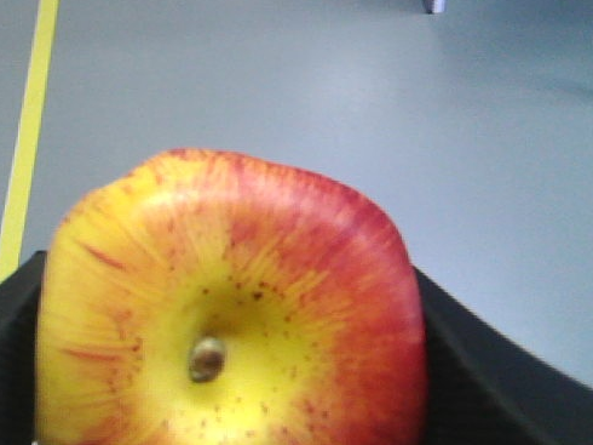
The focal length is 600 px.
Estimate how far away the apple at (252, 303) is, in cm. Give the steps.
Physical size ≈ 6.1 cm
Opposite edges: (40, 303), (420, 303)
Size in pixels = 420 - 40 = 380 px
Depth = focal length * physical size / size in pixels = 600 * 6.1 / 380 = 9.6 cm
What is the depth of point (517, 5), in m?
1.400
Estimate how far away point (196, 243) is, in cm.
9.6
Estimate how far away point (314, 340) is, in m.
0.095
